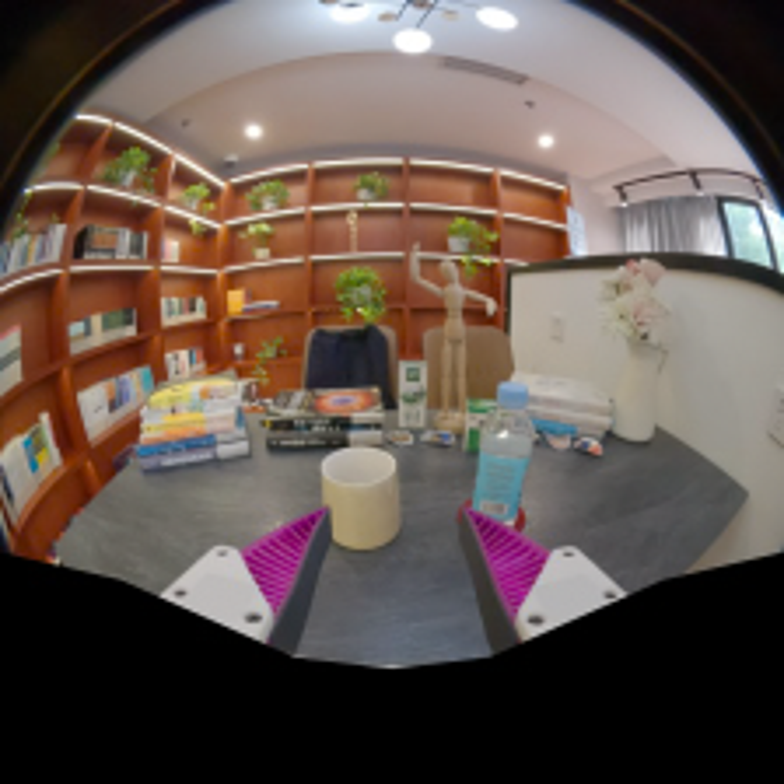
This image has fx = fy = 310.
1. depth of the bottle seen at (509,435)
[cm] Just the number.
27.4
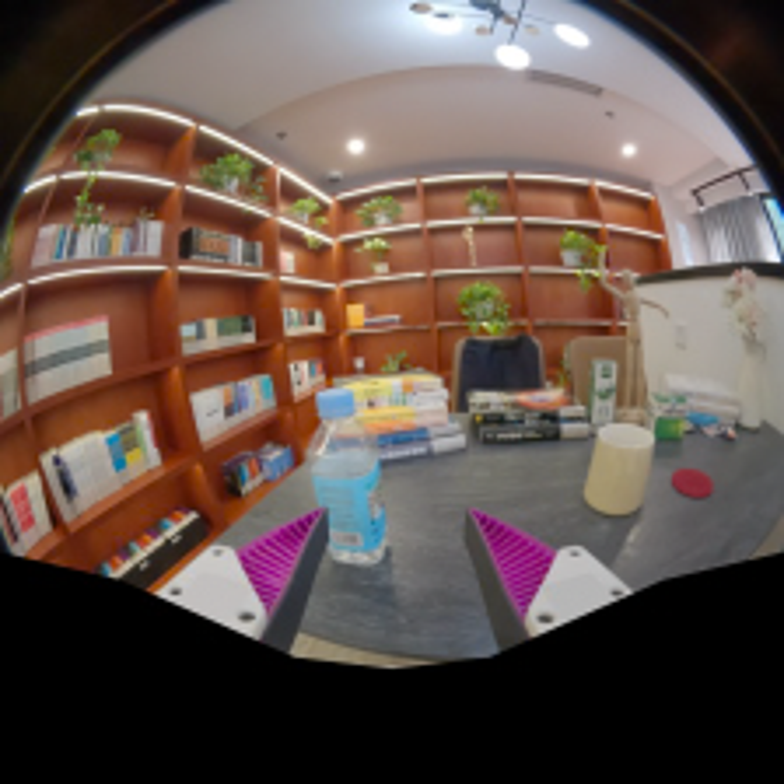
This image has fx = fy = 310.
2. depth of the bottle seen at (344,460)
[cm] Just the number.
23.7
